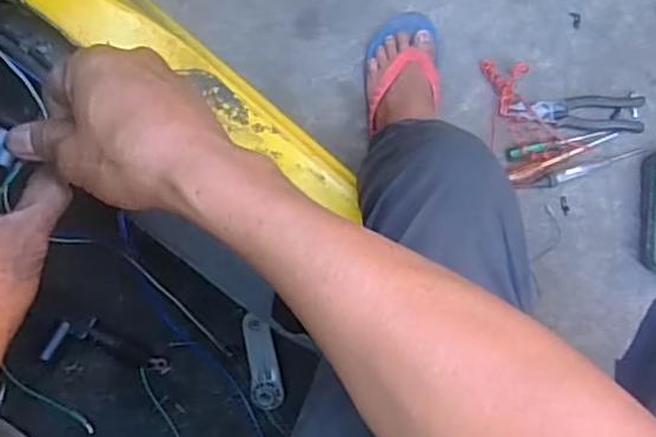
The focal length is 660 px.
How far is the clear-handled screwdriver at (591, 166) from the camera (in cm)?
98.5
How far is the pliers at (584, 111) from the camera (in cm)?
99.4
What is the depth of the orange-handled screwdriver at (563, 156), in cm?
97.3
